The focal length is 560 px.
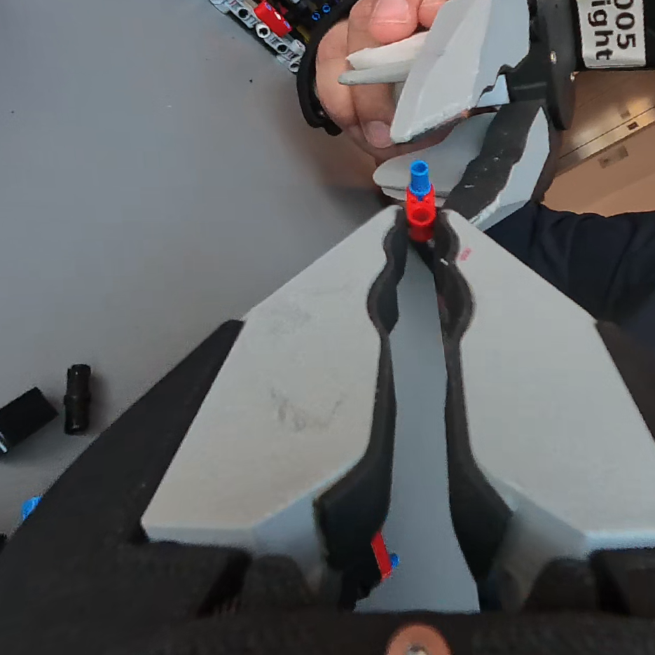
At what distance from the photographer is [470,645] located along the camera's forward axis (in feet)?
0.173

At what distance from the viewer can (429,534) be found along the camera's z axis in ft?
0.836

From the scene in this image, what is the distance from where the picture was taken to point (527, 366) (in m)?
0.084

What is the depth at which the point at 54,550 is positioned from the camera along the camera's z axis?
71mm

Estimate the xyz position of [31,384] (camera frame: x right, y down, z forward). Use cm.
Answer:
(-6.5, 1.1, 14.5)

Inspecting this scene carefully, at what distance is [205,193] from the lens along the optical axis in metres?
0.228

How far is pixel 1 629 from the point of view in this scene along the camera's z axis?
6.6 cm

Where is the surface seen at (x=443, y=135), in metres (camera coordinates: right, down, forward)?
(0.053, -0.086, 0.235)

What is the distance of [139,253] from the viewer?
18.8 cm

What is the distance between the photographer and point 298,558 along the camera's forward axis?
0.073 metres

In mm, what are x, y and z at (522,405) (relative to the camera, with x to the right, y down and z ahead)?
(28, 11, 78)

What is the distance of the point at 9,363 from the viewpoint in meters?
0.143
